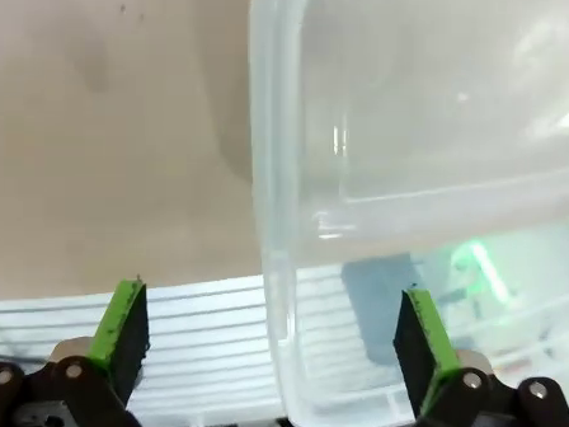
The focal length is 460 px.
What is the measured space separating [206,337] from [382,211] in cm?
34.5

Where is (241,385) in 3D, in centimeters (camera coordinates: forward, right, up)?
(60.6, -5.6, -23.9)

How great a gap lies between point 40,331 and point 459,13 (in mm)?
515

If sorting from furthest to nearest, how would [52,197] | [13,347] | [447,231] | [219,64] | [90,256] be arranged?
[13,347] → [447,231] → [90,256] → [52,197] → [219,64]

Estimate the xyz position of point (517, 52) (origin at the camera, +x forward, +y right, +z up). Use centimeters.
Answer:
(19.9, 11.7, 7.7)

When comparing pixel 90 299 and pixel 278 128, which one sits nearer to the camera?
pixel 278 128

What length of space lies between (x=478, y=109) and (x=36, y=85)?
0.682 ft

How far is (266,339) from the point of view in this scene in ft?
1.796

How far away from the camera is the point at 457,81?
0.670 feet

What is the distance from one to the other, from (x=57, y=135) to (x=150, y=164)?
0.045 m

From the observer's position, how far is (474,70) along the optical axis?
0.662ft

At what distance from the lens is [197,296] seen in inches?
18.79

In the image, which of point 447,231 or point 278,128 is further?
point 447,231

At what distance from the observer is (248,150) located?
0.208 metres

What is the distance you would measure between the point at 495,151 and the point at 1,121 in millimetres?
250

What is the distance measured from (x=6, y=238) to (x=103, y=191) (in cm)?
6.6

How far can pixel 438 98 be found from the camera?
20.8cm

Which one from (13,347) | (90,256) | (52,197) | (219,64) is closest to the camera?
(219,64)

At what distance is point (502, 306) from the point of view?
42.2cm

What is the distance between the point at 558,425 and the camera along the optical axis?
83 mm

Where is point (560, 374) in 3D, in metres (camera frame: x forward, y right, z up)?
(0.337, 0.243, -0.143)

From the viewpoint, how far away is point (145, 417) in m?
0.632

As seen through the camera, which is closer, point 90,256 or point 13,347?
point 90,256
